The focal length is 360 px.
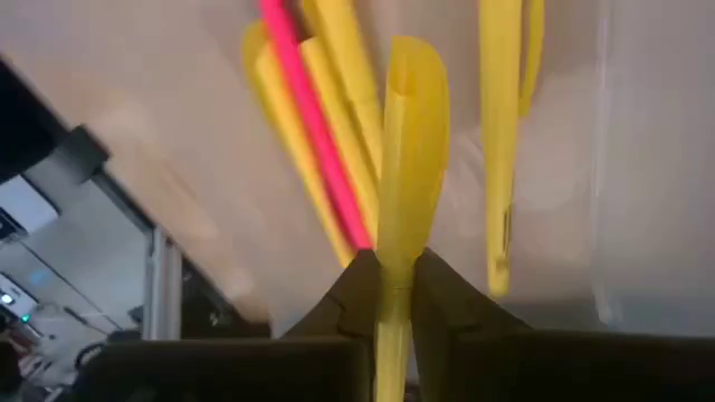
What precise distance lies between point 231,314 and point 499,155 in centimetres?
26.3

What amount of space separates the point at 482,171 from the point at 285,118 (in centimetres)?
8.2

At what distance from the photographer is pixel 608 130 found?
120 millimetres

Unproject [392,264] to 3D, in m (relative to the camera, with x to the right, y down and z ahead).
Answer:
(0.010, 0.016, 0.092)

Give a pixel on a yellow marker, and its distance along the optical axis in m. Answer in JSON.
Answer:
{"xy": [404, 168], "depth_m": 0.085}

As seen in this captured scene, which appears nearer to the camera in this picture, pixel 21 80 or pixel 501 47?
pixel 501 47

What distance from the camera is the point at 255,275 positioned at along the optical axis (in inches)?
10.29

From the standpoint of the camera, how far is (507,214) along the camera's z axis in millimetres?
137

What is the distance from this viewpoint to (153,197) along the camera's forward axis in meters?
0.25

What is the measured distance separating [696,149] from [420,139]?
99 millimetres

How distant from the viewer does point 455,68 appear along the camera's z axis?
4.93 inches

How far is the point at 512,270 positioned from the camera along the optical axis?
166 mm

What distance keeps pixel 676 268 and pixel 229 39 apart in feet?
0.67

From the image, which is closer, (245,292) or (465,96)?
(465,96)

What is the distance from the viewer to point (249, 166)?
0.20 meters

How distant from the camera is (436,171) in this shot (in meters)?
0.09

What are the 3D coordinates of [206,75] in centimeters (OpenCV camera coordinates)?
(-7.0, -6.0, 17.1)

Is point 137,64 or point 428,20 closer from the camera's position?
point 428,20
